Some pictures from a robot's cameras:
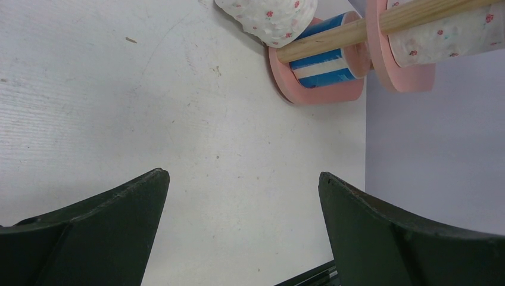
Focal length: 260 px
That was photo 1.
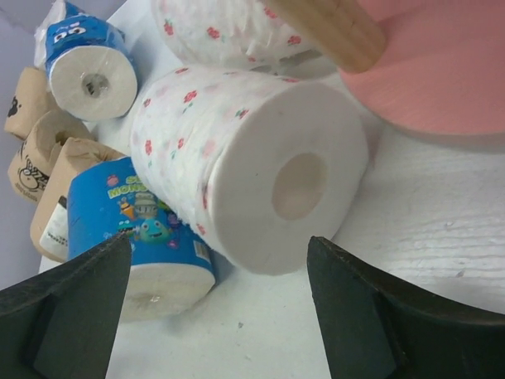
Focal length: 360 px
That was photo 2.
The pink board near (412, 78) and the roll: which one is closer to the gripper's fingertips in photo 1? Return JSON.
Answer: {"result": "roll"}
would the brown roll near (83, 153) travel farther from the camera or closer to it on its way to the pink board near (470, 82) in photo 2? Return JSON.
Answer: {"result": "closer"}
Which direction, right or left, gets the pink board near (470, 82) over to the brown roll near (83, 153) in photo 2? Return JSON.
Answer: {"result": "left"}
